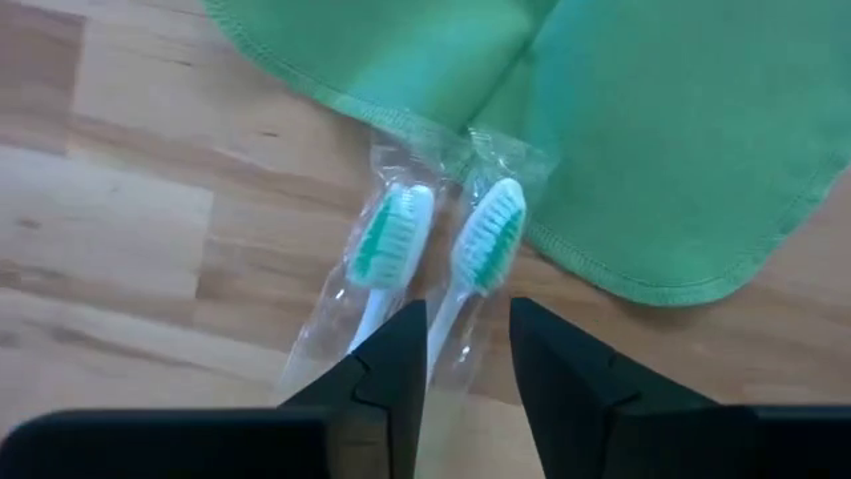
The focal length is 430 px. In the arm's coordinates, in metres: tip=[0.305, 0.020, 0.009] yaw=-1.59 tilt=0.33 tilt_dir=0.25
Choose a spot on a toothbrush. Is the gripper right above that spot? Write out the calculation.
Toothbrush: at (388, 252)
Spot straight below the gripper: (475, 301)
Error right in the picture ≈ -0.023 m
Error up in the picture ≈ 0.015 m
Picture right, in the arm's axes = (cos(yaw), sin(yaw)) = (cos(-1.59), sin(-1.59)) = (-0.019, -1.000)
Picture up, in the arm's axes = (-sin(yaw), cos(yaw)) = (1.000, -0.019)
Move = error right × picture right + error up × picture up = -0.023 × (-0.019, -1.000) + 0.015 × (1.000, -0.019) = (0.015, 0.023) m
Goal = tip + move = (0.305, 0.020) + (0.015, 0.023) = (0.320, 0.043) m
Distance to move = √(0.015² + 0.023²) = 0.027 m
Lined up (within 0.02 m)? 0.027 ≥ 0.02, so no
